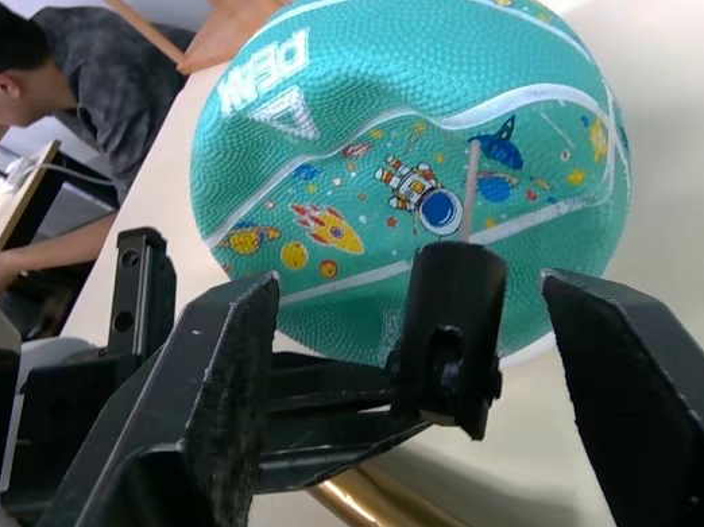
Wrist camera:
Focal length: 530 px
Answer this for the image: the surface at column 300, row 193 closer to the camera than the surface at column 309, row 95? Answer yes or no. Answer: No
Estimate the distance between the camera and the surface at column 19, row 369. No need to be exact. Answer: 13 centimeters
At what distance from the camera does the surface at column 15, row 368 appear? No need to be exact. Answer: 13 centimeters
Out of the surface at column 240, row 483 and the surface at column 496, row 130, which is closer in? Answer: The surface at column 240, row 483
